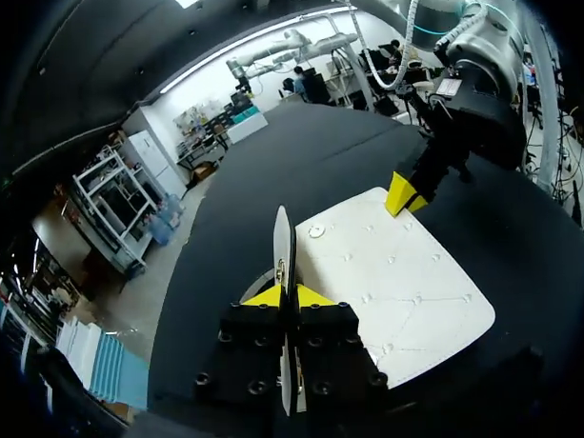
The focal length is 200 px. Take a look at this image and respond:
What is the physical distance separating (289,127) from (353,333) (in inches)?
40.85

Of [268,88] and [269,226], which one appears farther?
[268,88]

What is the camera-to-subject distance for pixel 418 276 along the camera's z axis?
131 mm

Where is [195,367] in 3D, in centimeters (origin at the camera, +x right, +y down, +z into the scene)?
(-12.8, 20.1, 19.4)

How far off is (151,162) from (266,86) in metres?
3.56

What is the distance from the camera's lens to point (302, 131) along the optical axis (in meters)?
0.78

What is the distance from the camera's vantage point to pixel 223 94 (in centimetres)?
465.1

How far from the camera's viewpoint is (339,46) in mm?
1417

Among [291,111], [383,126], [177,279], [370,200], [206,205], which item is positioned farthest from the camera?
[291,111]

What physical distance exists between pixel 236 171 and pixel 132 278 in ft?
10.64

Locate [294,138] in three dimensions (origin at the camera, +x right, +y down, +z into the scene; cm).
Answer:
(1.2, -31.4, 74.5)

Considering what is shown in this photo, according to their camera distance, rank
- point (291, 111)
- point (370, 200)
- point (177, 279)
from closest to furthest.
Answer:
point (370, 200), point (177, 279), point (291, 111)

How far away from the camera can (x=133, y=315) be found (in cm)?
174.0

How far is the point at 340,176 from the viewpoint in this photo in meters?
0.39

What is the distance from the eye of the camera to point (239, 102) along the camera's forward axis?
447.9 cm

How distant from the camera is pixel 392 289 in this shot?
13.5 centimetres

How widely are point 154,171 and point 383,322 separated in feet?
16.08

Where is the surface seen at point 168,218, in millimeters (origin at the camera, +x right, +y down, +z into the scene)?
(-2083, 1, 2944)

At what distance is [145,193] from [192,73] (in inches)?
148.39

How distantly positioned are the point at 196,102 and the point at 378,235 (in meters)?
6.23

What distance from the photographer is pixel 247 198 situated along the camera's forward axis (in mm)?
511

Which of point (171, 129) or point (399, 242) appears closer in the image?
point (399, 242)

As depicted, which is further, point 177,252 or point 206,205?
point 177,252
